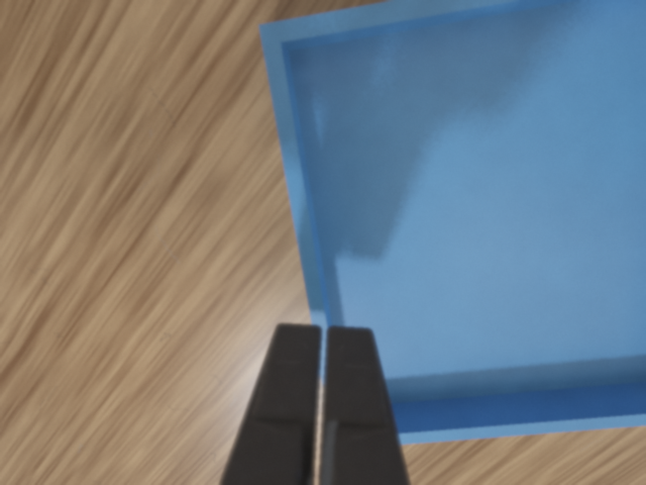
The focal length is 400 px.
| distance between the spot at pixel x=239, y=330 and the tray at x=474, y=203 | 78 millimeters |
| the tray at x=474, y=203 depth (from camera) | 104 millimeters |
| the spot at pixel x=239, y=330 z-depth | 123 millimeters |
| the spot at pixel x=233, y=39 camera distance | 97 millimeters |
| more remote of the spot at pixel x=238, y=74 and the spot at pixel x=413, y=382 | the spot at pixel x=413, y=382 |
| lens-to-spot at pixel x=288, y=141 distance | 89 millimeters |
